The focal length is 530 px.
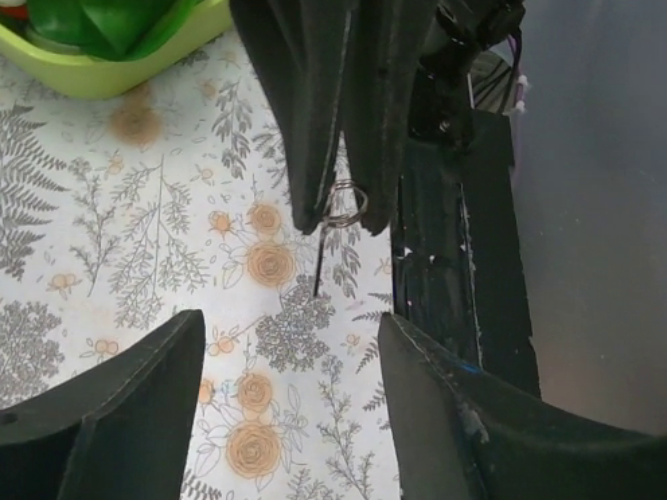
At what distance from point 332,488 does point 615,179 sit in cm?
44.8

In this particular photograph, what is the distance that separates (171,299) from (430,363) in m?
0.333

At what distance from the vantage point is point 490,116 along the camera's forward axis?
572 millimetres

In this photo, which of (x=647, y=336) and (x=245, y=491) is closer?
(x=245, y=491)

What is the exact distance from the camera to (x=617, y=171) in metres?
0.598

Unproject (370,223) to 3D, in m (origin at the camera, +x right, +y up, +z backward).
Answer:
(0.009, 0.007, -0.139)

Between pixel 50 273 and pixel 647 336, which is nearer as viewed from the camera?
pixel 50 273

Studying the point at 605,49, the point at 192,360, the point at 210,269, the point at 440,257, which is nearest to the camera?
the point at 192,360

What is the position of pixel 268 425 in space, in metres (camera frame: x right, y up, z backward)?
(-0.049, -0.131, -0.388)

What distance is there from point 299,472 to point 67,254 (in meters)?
0.241

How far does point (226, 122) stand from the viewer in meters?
0.479

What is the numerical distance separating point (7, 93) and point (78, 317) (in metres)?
0.210

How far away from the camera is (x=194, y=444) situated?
36.8 cm

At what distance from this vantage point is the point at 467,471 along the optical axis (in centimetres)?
7.6

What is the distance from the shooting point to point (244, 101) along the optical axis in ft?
1.620

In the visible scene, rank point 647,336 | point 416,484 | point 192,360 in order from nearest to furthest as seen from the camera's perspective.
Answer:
1. point 416,484
2. point 192,360
3. point 647,336

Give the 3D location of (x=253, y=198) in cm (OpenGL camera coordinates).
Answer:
(-7.0, 4.5, -45.7)

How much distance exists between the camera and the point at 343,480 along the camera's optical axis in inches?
15.27

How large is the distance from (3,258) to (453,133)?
1.383 feet

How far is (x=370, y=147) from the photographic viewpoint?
5.05 inches

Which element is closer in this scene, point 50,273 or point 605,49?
point 50,273

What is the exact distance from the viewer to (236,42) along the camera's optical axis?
0.519 metres

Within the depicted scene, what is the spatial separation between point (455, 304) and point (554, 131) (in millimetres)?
254
